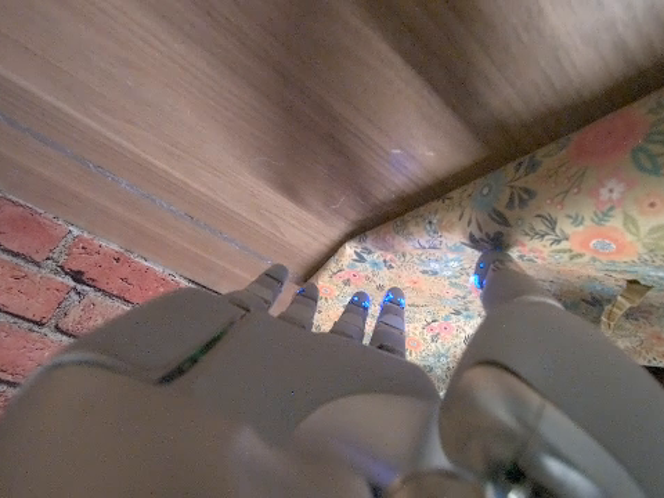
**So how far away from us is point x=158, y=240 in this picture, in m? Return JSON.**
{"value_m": 0.433}

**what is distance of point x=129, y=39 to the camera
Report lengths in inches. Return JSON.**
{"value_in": 6.6}

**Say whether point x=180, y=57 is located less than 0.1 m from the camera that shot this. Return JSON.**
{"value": false}

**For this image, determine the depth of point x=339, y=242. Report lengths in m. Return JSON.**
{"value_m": 0.264}

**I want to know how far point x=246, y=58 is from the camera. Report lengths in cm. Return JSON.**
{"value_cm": 15.0}

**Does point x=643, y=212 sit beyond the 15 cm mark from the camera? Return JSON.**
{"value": false}

